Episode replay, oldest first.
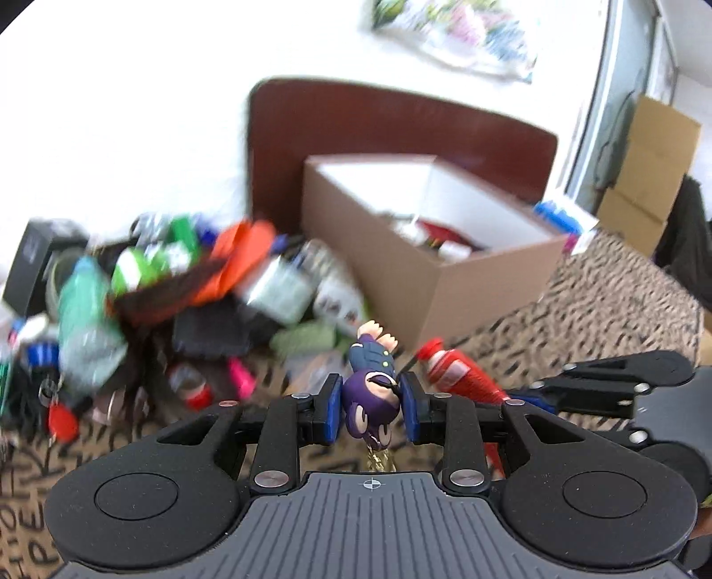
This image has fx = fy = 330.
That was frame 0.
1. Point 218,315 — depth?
approx. 29.1 cm
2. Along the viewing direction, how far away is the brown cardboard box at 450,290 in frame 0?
approx. 30.7 cm
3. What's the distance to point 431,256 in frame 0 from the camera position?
approx. 28.6 cm
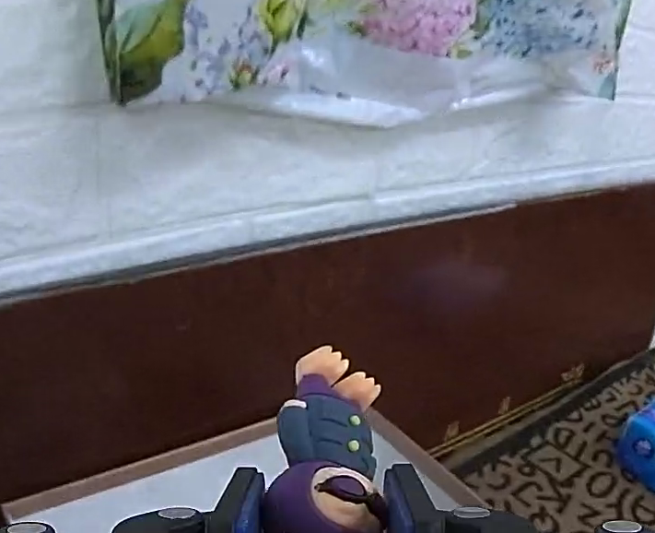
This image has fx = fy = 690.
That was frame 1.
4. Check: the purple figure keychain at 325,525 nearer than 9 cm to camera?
no
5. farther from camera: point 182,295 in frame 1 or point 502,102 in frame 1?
point 502,102 in frame 1
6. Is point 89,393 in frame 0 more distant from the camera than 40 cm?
no
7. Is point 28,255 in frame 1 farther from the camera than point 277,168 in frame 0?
no
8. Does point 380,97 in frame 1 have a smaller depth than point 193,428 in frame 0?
no
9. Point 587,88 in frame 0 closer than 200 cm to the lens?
yes
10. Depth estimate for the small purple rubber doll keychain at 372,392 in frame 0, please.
approx. 12.7 cm
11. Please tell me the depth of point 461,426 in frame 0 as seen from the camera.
approx. 8.2 cm
